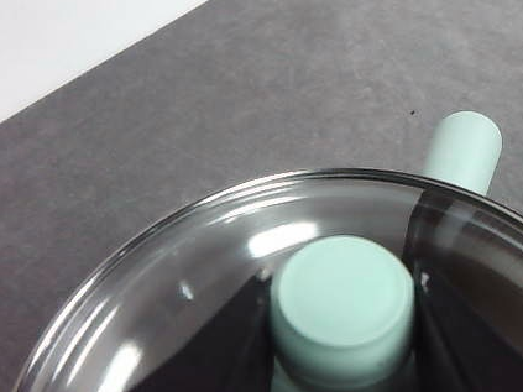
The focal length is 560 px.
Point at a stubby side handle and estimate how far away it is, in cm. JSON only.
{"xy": [464, 150], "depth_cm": 24.8}
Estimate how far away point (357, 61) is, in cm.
52.7
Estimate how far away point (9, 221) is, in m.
0.38
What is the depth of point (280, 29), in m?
0.57
